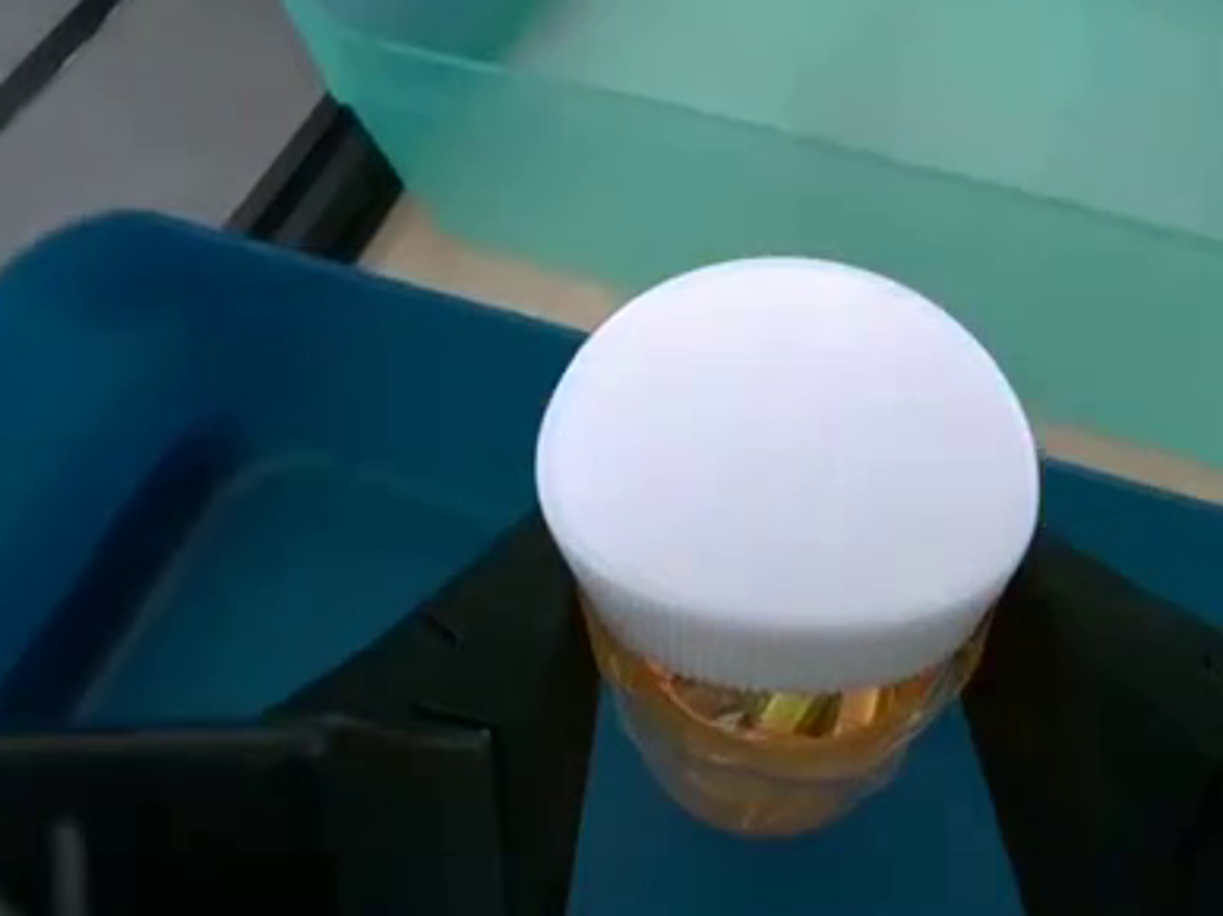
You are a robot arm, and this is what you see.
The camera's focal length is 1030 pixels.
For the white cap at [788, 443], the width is 0.04 m.
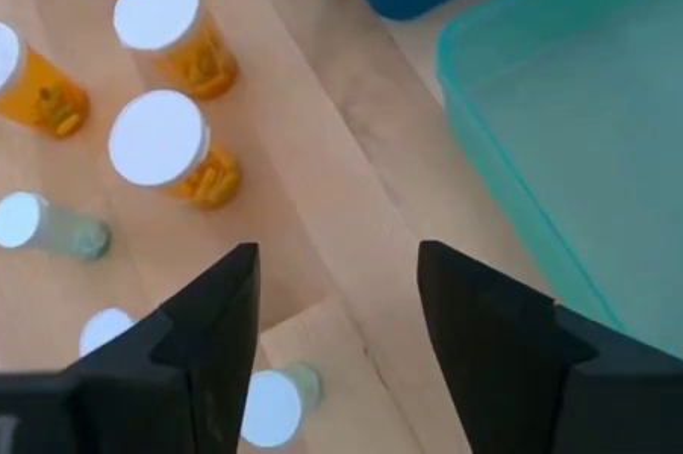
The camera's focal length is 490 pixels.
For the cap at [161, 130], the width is 0.04 m.
